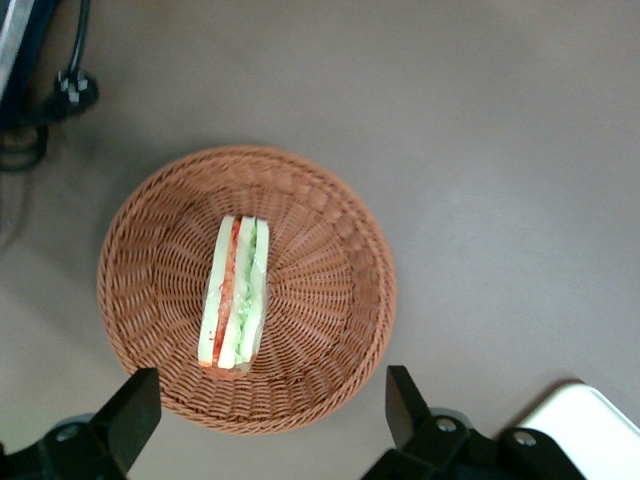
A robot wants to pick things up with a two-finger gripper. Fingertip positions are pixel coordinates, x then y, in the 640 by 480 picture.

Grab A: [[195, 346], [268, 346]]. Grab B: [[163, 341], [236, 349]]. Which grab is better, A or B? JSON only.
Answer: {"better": "A", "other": "finger_hits_object"}

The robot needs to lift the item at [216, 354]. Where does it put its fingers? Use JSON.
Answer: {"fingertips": [[186, 327], [268, 361]]}

